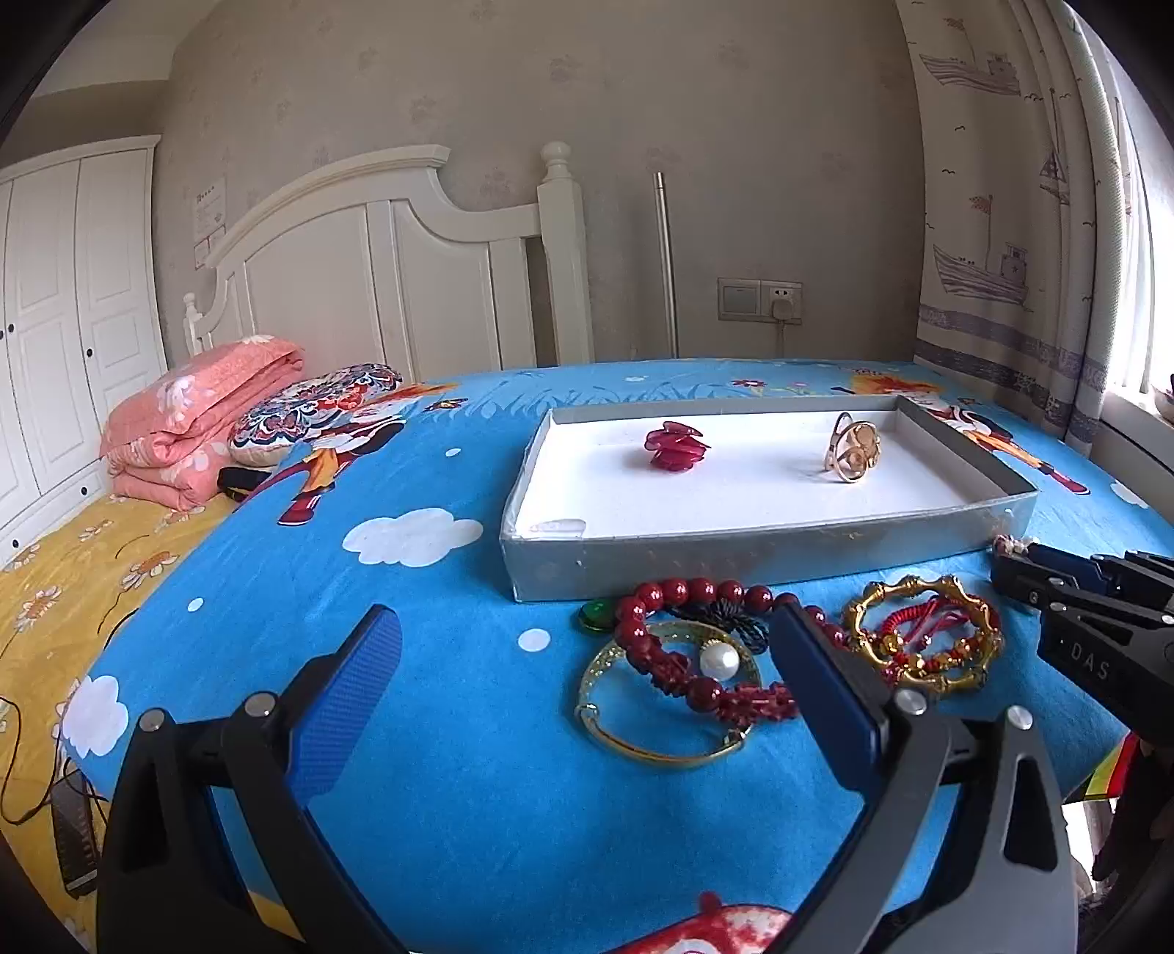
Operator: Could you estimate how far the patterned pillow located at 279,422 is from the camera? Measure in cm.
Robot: It's 62.6 cm away.
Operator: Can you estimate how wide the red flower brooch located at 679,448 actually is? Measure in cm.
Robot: Just about 3.8 cm.
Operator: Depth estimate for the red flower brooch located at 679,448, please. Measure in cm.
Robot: Depth: 27.0 cm.
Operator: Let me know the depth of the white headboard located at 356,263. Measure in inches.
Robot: The camera is 36.0 in from the white headboard located at 356,263.
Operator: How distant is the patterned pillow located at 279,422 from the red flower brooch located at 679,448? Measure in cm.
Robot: About 67.5 cm apart.
